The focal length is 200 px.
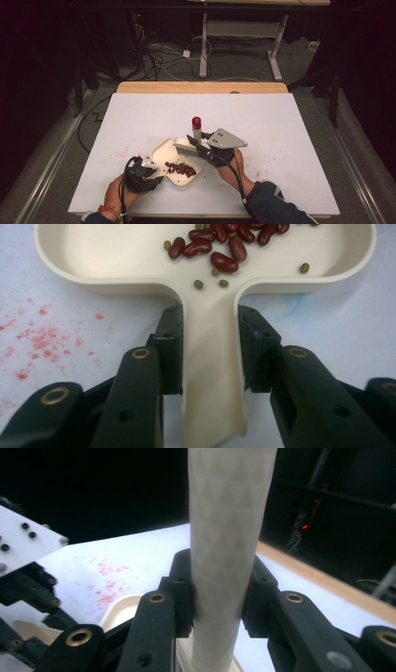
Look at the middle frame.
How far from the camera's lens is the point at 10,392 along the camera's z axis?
10.8 cm

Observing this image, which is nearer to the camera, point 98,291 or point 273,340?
point 273,340

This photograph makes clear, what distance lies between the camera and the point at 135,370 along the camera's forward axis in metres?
0.063

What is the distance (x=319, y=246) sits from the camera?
118 millimetres

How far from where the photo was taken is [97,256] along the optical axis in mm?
114

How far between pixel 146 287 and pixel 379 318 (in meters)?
0.133

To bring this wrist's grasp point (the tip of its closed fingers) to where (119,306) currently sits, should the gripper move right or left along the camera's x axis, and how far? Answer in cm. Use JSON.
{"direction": "left", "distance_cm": 5.0}

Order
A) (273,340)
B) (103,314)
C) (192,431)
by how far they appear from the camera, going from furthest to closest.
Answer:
(103,314)
(192,431)
(273,340)

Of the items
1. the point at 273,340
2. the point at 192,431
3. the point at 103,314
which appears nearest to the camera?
the point at 273,340

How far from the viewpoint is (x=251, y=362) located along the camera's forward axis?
0.078 meters

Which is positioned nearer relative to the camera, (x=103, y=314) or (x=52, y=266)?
(x=52, y=266)

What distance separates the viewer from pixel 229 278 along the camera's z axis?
4.37 inches

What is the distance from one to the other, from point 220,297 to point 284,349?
4.8cm

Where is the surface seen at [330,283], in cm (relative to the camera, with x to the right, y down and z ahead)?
(6.2, -2.5, 9.4)

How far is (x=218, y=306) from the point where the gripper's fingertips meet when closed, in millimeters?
13

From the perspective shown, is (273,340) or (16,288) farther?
(16,288)

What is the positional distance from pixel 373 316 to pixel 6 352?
21.0 cm

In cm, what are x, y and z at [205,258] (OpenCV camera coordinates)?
(0.4, -4.3, 11.3)

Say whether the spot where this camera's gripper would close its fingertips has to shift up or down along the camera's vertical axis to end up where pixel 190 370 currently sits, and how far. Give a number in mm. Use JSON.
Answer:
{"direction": "down", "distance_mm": 22}

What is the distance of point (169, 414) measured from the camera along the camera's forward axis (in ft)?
0.321

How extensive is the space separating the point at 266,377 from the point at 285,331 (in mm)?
48

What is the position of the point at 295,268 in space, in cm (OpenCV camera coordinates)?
(5.5, -3.9, 11.4)

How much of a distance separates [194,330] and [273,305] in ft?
0.161

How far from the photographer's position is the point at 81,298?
0.385 ft

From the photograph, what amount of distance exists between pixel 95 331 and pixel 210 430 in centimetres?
8.1

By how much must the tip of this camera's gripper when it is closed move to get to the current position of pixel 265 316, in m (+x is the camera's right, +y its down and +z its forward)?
(0.034, -0.006, 0.007)

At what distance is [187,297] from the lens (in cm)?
10.9
